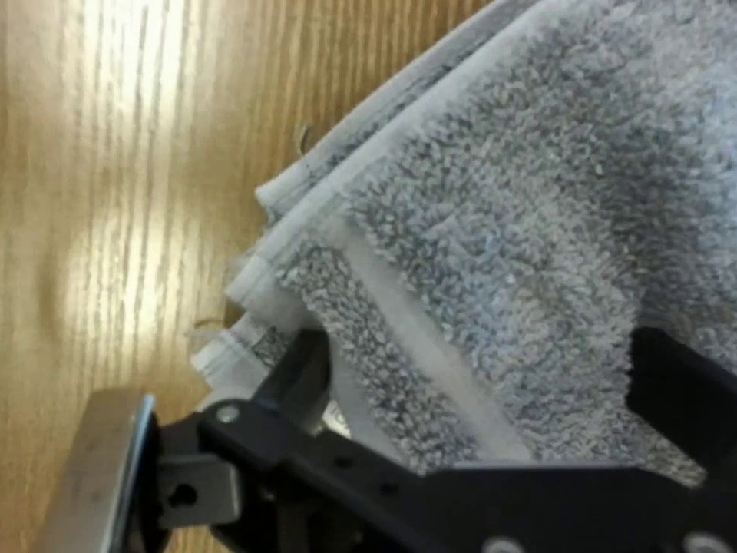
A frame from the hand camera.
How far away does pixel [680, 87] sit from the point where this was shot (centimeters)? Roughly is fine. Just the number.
14
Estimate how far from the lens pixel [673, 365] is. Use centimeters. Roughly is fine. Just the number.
13
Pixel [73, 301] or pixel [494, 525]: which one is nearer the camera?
pixel [494, 525]
